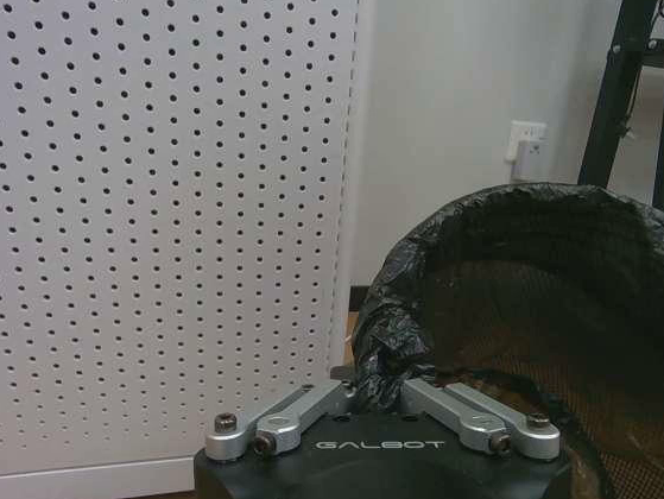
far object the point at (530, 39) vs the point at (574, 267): The point at (530, 39)
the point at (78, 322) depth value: 38.3 cm
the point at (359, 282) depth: 102.0 cm
